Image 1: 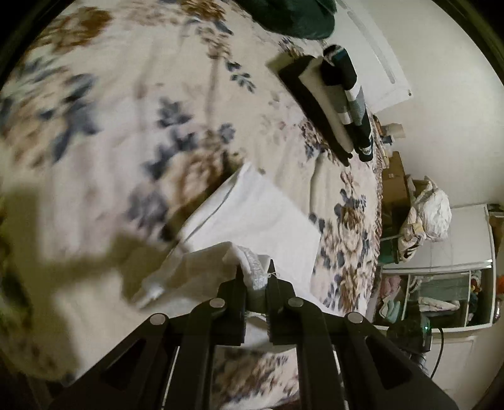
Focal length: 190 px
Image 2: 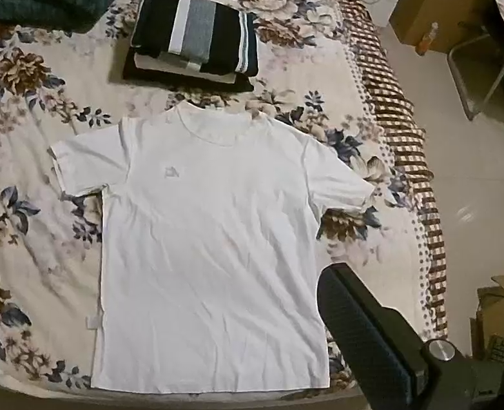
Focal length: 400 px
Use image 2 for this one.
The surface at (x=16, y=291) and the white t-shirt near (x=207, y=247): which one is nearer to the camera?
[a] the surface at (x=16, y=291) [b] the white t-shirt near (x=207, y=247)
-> [a]
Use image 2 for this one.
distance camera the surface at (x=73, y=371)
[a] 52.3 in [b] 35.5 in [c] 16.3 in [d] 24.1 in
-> [d]
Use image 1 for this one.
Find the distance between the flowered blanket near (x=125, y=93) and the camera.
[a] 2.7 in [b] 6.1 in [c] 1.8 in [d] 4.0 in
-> [b]
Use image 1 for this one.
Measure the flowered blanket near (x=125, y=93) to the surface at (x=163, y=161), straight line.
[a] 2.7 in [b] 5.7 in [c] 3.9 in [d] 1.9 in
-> [c]
